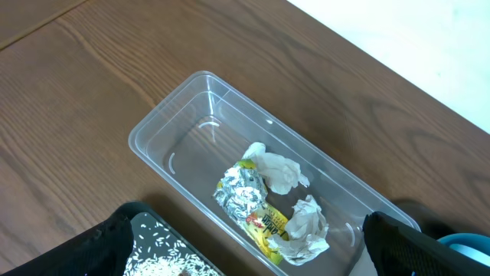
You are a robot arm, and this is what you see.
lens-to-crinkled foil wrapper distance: 31cm
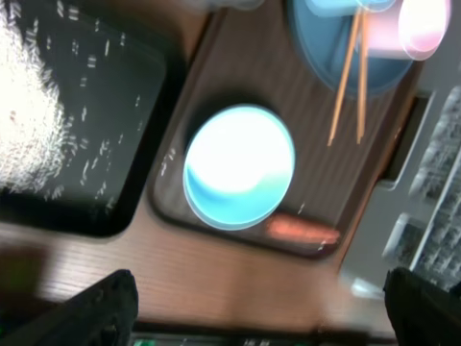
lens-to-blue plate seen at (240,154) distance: 35cm
